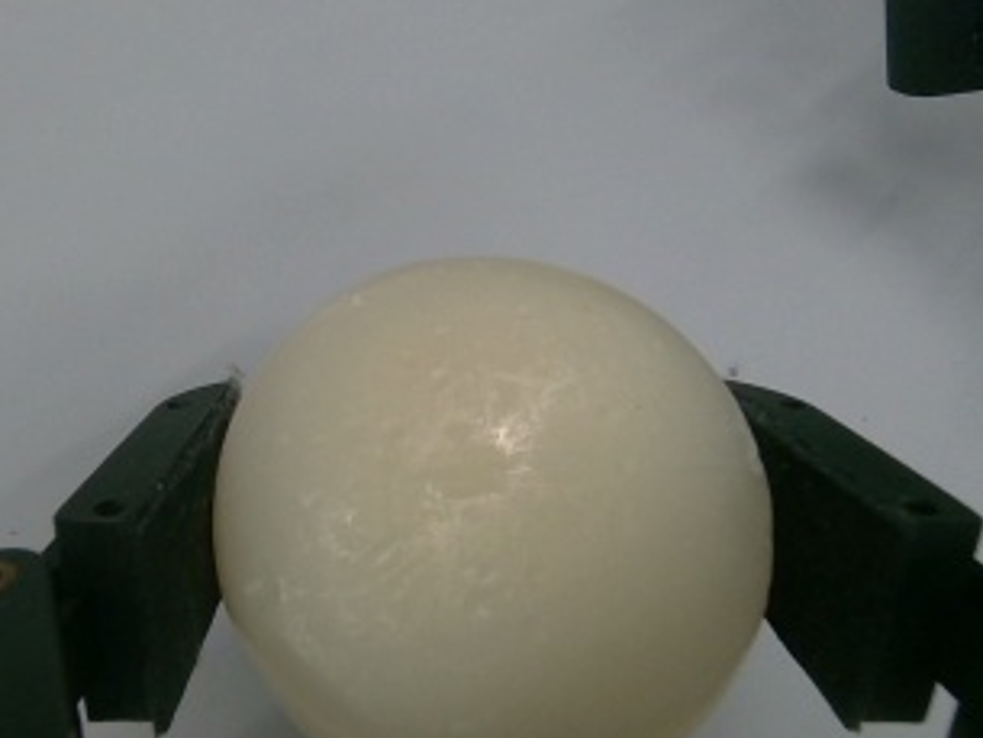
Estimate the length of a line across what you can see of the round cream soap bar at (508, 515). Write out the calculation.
Physical size: about 6.1 cm
Opposite edges: (217, 515), (768, 515)
Size in pixels = 768 - 217 = 551 px
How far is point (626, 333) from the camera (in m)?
0.080
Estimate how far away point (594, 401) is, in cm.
7.4
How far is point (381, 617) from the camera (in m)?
0.068
